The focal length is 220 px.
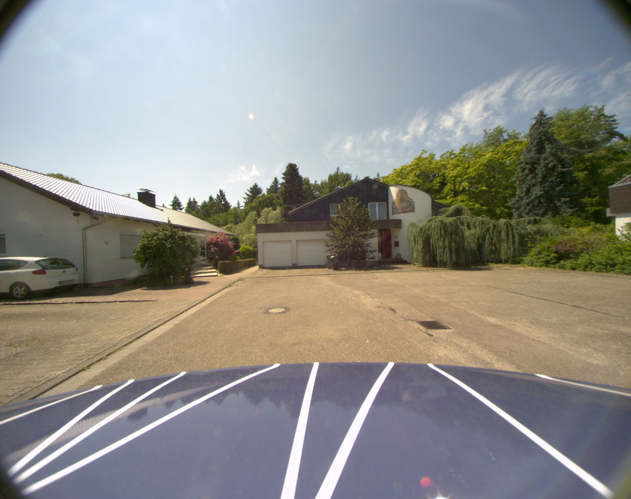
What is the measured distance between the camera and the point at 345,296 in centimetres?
788

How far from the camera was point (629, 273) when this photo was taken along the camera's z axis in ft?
28.4

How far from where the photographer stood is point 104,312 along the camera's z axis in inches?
269

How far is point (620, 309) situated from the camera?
17.3 ft

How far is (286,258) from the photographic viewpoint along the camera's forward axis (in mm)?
17911

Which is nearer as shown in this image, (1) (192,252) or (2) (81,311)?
(2) (81,311)

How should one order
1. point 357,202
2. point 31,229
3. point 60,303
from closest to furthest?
point 60,303, point 31,229, point 357,202

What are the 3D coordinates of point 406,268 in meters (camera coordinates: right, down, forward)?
(6.18, 1.12, 15.26)

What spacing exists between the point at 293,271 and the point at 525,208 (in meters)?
29.1

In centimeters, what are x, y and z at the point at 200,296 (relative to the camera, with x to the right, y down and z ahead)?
(-458, 177, 876)

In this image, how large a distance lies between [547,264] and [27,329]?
2066cm

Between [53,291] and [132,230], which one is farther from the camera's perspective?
[132,230]

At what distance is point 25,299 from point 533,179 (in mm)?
41134

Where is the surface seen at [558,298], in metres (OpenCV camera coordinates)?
(7.02, 1.33, 6.44)

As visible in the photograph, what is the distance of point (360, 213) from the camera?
1595cm

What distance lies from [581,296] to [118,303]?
48.8 feet

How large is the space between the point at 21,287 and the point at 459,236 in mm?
19952

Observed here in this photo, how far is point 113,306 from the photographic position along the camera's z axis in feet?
24.2

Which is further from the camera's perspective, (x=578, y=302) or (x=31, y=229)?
(x=31, y=229)

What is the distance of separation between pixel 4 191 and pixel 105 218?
501 centimetres

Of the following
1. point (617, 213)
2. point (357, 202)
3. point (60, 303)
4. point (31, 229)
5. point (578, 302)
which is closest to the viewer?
point (578, 302)

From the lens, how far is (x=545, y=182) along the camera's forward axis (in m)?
25.0

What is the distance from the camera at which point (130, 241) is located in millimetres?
12747
